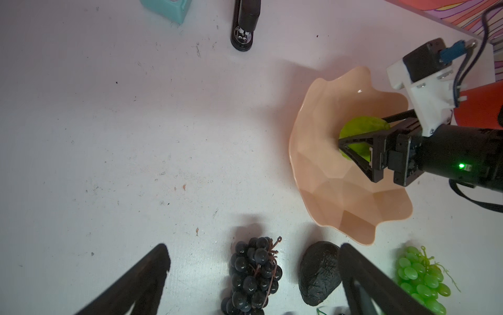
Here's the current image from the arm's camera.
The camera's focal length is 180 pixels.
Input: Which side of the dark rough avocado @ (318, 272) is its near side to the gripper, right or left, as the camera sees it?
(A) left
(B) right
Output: A
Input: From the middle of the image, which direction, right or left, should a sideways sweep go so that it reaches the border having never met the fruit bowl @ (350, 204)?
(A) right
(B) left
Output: B
